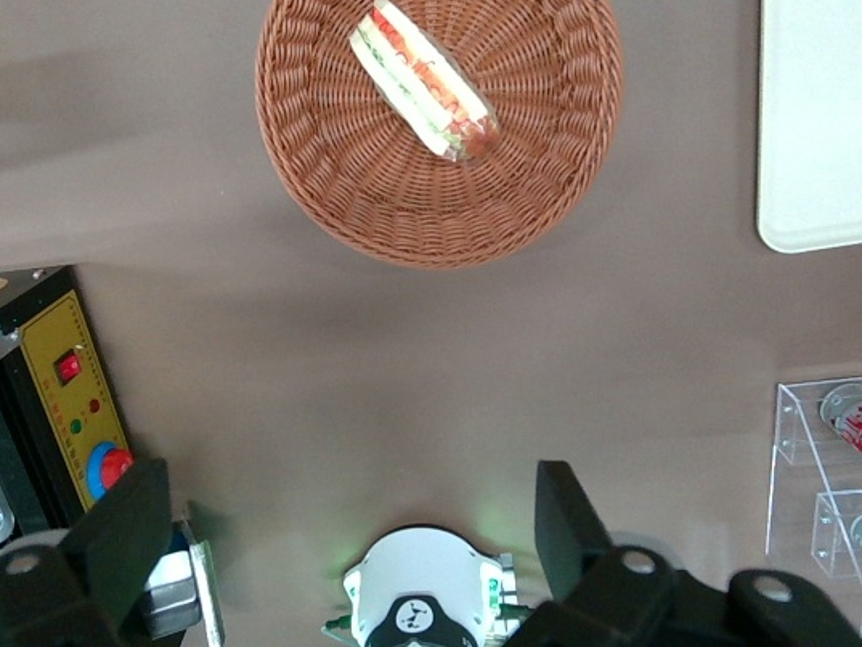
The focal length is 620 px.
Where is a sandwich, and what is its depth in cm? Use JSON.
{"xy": [422, 79], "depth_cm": 45.2}
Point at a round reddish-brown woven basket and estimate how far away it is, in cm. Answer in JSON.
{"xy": [321, 182], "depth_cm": 54.9}
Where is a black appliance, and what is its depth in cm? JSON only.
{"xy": [0, 406], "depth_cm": 52.1}
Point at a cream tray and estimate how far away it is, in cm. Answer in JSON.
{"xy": [843, 103], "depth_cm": 53.6}
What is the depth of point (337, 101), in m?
0.544
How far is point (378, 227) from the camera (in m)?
0.560
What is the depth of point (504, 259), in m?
0.601
